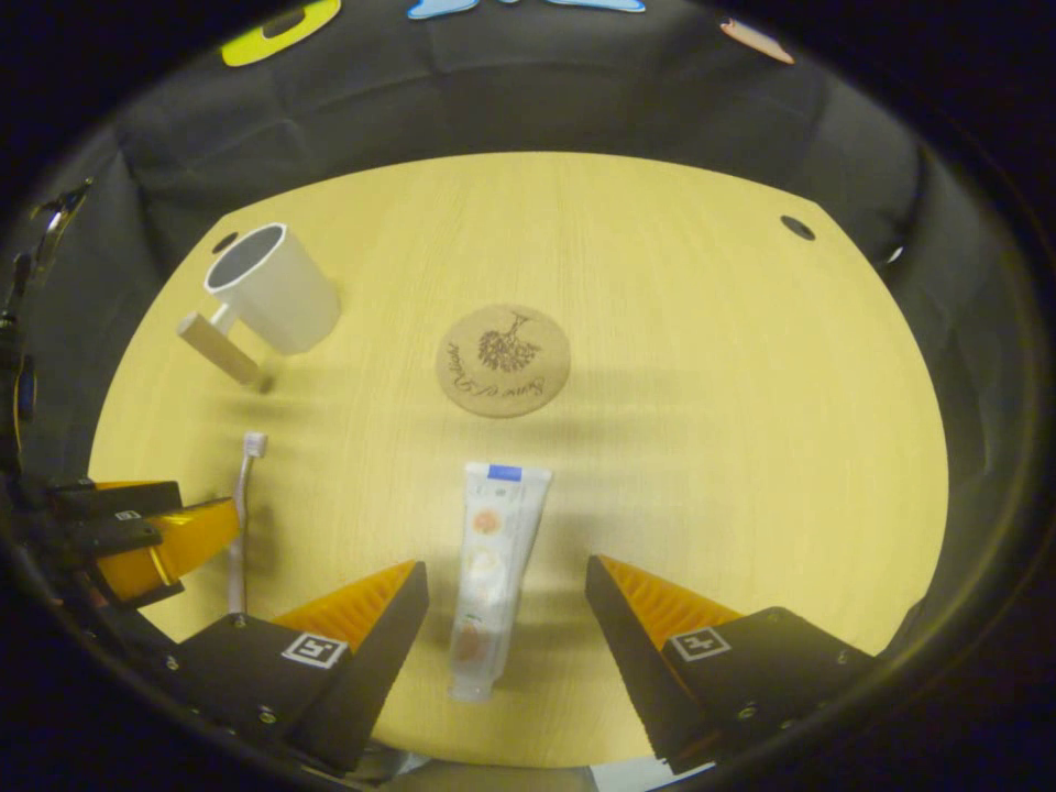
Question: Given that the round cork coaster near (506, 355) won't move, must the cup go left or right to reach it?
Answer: right

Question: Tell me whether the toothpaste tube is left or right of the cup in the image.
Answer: right

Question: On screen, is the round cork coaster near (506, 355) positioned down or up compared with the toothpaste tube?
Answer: up

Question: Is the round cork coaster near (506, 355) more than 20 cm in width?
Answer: Nope

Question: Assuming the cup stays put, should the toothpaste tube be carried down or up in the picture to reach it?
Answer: up

